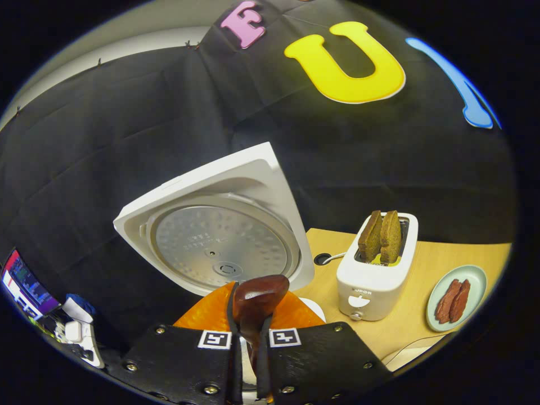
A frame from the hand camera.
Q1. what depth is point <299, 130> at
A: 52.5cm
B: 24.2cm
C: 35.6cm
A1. A

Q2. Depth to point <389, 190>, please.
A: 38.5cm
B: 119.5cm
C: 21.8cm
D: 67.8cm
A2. A

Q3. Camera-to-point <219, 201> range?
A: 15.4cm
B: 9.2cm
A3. A

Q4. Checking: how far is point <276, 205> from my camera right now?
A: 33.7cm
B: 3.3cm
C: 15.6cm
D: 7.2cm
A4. C

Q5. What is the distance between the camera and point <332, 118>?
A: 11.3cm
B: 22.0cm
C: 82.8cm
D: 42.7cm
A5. D

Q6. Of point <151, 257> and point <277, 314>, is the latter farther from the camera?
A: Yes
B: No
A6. B

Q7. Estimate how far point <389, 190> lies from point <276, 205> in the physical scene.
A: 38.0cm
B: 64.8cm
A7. A

